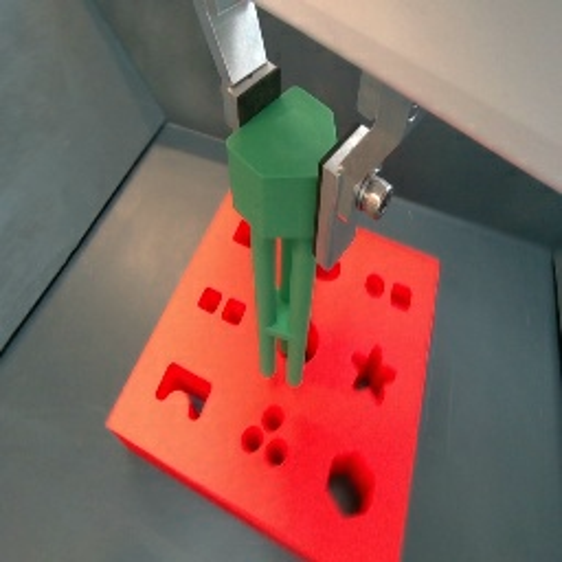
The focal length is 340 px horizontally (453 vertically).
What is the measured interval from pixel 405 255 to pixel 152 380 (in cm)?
24.9

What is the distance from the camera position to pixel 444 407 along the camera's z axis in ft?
1.053

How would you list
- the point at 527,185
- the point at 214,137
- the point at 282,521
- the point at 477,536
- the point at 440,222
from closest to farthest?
the point at 282,521, the point at 477,536, the point at 527,185, the point at 440,222, the point at 214,137

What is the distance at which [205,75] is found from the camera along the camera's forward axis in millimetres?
441

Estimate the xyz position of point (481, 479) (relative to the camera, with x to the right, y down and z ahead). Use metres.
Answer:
(0.179, 0.129, 0.293)

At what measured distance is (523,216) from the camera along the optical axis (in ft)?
1.274

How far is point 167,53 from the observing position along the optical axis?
44.6 centimetres

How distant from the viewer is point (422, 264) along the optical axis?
0.330m

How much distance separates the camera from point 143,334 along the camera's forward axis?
35.4cm

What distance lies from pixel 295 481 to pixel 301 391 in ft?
0.170

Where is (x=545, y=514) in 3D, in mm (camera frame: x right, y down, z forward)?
(224, 145, 282)

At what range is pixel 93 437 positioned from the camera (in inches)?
12.13

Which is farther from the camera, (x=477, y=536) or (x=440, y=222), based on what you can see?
(x=440, y=222)

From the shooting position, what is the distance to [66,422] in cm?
31.4

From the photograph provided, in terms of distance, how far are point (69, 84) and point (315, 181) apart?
42.7 centimetres

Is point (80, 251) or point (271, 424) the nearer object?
point (271, 424)

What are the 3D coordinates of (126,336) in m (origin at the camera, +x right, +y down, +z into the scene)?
(-0.153, 0.044, 0.353)

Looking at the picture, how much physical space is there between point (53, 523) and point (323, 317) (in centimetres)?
25.9

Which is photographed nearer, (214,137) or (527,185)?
(527,185)

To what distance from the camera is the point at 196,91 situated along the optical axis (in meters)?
0.461

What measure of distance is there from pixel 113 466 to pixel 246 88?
0.274 m

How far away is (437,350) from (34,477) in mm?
386

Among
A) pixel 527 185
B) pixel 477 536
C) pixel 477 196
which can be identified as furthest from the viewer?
pixel 477 196
